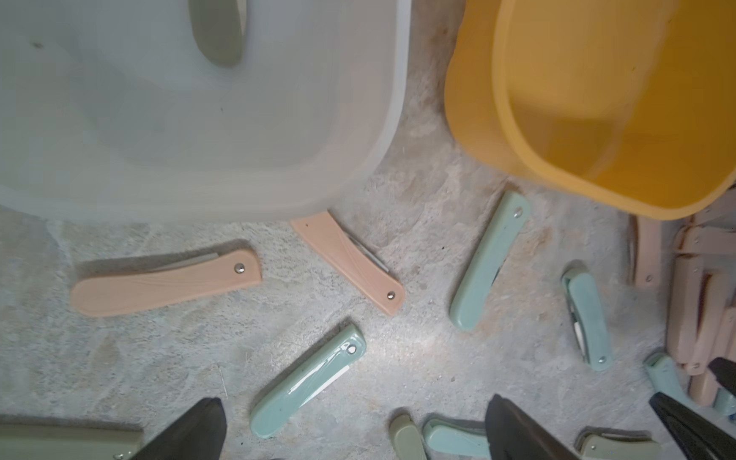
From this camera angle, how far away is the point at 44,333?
15.2cm

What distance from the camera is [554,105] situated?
0.198m

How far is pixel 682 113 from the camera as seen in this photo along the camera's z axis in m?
0.188

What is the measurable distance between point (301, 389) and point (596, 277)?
249 millimetres

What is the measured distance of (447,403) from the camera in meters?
0.228

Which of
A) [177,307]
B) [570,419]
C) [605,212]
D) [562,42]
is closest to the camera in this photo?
[177,307]

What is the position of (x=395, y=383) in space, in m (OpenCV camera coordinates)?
(0.021, 0.111, 0.213)

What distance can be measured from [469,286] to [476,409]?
10.9 cm

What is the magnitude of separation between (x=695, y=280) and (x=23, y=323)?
1.611ft

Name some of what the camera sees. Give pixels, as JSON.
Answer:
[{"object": "white box", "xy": [383, 113]}]

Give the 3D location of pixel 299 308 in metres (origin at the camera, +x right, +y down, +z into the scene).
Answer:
(-0.046, 0.050, 0.186)

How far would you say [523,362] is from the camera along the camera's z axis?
23.8cm

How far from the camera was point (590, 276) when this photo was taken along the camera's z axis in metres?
0.232

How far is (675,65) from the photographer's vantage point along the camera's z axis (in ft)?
0.648

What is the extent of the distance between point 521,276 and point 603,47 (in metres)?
0.150

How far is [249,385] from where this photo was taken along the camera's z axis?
0.186 m

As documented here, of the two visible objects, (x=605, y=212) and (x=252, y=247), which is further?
(x=605, y=212)

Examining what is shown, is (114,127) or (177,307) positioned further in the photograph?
(177,307)
